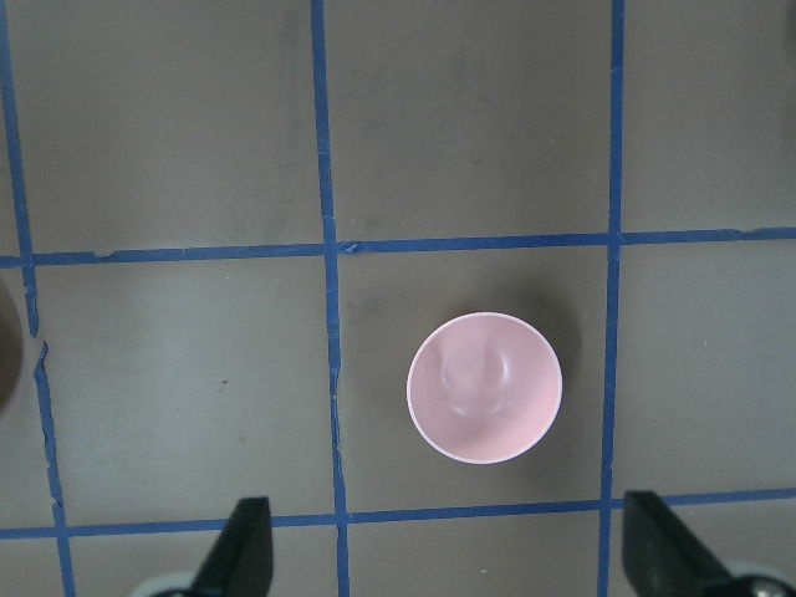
Question: How far left or right of the fingertips is the bowl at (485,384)?
Answer: Right 58mm.

Question: How far ahead of the fingertips, along the gripper's axis, is the bowl?
Answer: 330mm.

